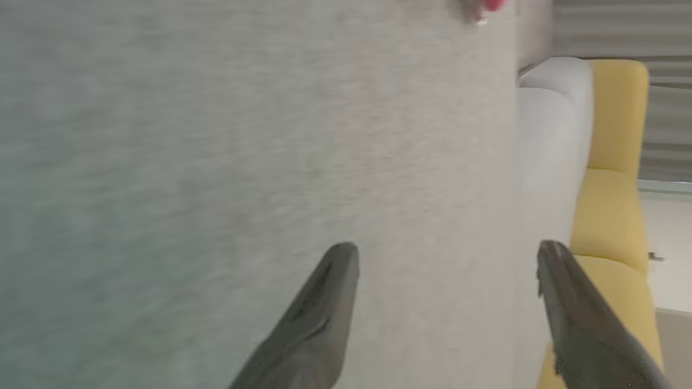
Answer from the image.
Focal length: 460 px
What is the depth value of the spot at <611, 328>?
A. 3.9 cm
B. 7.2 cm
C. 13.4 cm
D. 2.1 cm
B.

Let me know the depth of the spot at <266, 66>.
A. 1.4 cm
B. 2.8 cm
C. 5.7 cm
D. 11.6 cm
D.

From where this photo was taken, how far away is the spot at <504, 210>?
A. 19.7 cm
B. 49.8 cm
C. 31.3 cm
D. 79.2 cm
C.

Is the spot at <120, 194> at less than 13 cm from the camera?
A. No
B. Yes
B.

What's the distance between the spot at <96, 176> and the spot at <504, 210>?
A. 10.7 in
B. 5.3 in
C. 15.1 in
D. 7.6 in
A.

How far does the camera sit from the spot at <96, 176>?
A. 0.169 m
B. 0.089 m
B.

